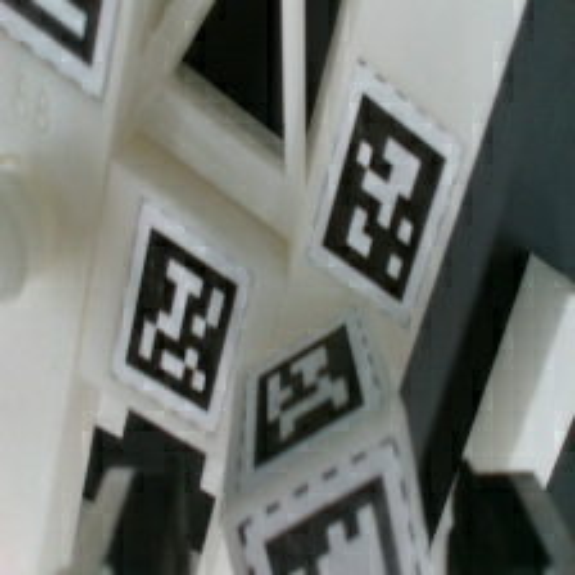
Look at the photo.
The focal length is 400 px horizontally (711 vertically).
- Judging by the image, how wide do you think the large square black-and-white tag @ (186,301) is, in m?
- Something like 0.03m.
- Let me check the distance from the white tagged block @ (327,481) to the large square black-and-white tag @ (186,301). I need it in m.
- It's about 0.05m.
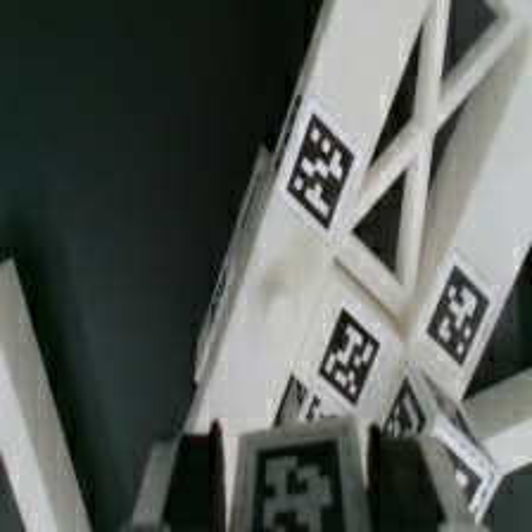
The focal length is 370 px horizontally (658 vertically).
- Let me check the distance from the large tagged block @ (419,407) to the large square black-and-white tag @ (319,167). I need it in m.
- It's about 0.06m.
